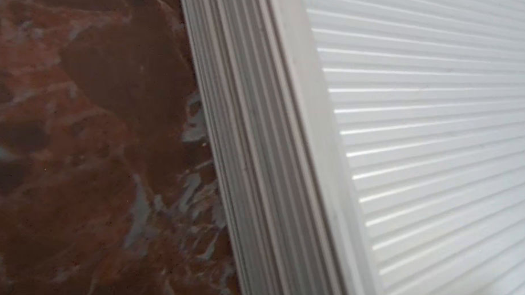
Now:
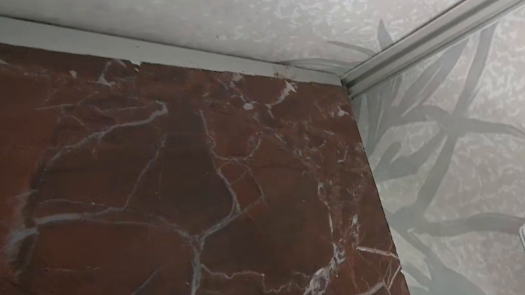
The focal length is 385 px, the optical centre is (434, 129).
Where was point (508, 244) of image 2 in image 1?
out of view
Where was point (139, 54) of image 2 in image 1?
out of view
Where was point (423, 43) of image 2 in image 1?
out of view
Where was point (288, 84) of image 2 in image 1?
out of view
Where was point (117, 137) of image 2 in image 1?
out of view
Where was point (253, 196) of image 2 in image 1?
out of view
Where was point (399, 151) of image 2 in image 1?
out of view
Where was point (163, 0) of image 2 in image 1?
out of view
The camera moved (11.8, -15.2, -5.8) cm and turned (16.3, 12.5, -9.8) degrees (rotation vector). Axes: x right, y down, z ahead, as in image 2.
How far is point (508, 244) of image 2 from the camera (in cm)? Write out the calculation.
Same point in image 1: out of view, so can't triangulate
Depth by eye ≈ 52.9 cm
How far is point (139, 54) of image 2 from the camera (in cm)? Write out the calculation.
Same point in image 1: out of view, so can't triangulate
Depth by eye ≈ 32.3 cm
